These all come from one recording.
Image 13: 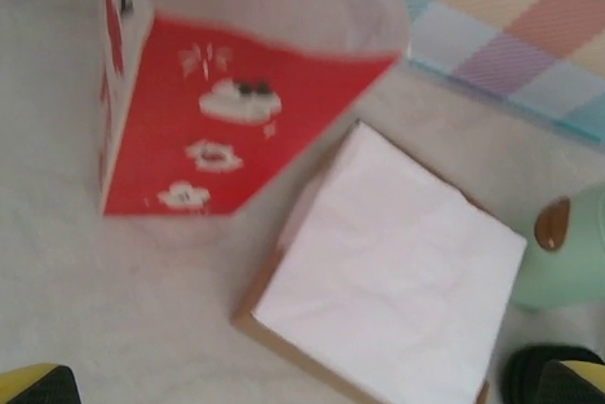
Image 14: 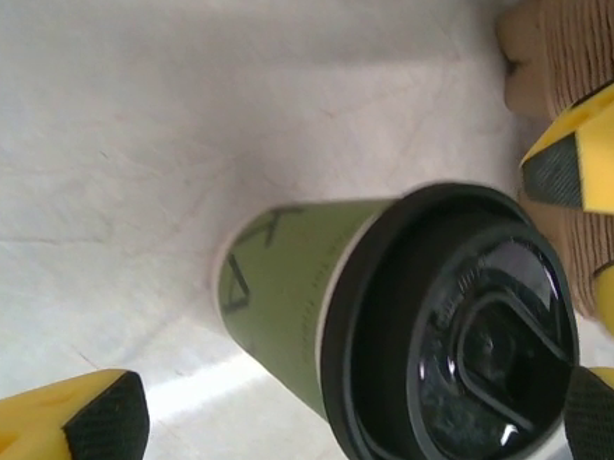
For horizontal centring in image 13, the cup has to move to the left.
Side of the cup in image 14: right.
